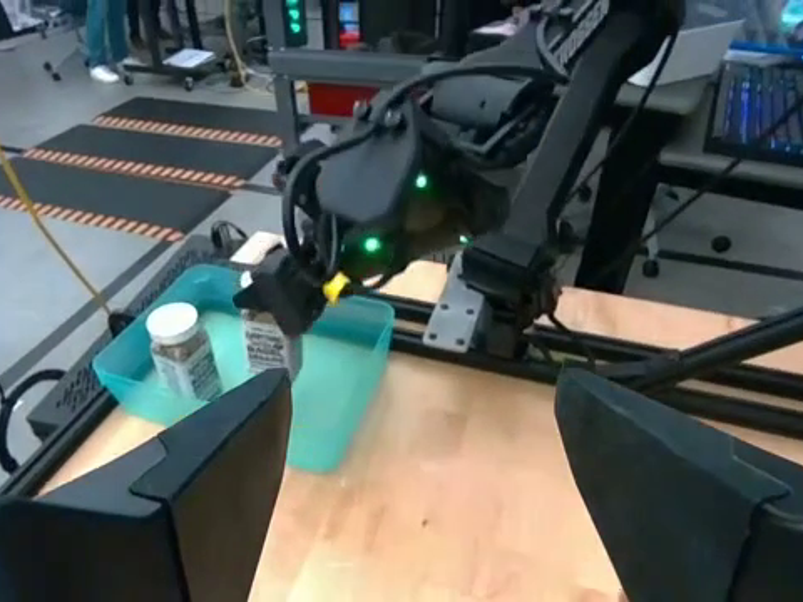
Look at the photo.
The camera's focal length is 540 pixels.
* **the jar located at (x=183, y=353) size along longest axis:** 9.1 cm.
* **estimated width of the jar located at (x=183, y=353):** 5.1 cm.
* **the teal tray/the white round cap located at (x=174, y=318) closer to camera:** The white round cap.
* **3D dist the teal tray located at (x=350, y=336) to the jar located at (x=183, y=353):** 19.0 cm.
